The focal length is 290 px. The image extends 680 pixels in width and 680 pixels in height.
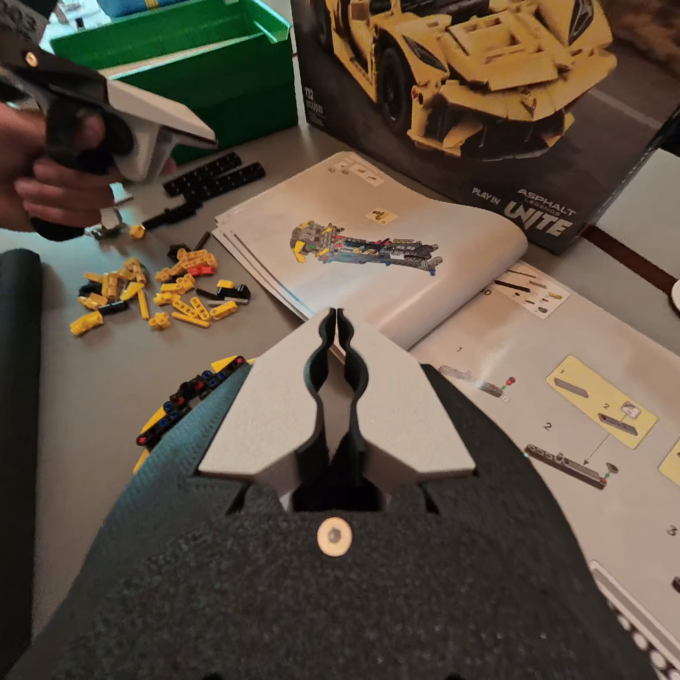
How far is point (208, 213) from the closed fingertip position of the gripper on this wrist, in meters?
0.278

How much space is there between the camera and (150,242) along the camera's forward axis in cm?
32.4

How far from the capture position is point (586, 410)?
19.5cm

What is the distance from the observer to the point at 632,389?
7.87 inches

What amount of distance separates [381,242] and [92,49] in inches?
20.54

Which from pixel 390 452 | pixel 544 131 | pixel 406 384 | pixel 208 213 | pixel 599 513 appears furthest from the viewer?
pixel 208 213

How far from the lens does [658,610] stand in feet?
0.481

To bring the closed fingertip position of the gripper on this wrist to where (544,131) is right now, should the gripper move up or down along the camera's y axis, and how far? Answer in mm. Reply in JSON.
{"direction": "up", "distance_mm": 143}

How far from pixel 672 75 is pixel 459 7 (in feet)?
0.481

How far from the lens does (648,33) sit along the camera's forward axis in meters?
0.157

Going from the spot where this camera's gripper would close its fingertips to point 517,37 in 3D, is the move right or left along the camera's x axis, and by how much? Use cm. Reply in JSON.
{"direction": "right", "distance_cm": 12.3}

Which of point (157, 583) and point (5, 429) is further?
point (5, 429)

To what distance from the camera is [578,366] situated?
0.691ft

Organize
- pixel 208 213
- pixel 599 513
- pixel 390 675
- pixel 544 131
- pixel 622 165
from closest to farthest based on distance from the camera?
pixel 390 675 < pixel 599 513 < pixel 622 165 < pixel 544 131 < pixel 208 213

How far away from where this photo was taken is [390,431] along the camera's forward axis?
7.3 cm

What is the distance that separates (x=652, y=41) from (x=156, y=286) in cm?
39.9

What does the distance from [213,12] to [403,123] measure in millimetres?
392

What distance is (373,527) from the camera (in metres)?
0.051

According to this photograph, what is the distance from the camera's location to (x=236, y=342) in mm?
250

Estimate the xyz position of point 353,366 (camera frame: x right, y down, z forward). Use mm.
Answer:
(5, 9, 103)

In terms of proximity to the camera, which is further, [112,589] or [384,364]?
[384,364]

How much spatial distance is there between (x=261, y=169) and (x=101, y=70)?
0.313m

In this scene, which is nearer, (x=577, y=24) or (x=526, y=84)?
(x=577, y=24)

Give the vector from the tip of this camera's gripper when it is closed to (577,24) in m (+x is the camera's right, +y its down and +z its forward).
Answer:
(0.145, -0.177, 0.021)

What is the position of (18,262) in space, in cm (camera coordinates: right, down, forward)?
(-33.2, -8.0, 29.4)

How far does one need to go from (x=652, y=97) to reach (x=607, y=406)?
19.1cm

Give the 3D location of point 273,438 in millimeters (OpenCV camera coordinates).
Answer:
(-17, 25, 71)
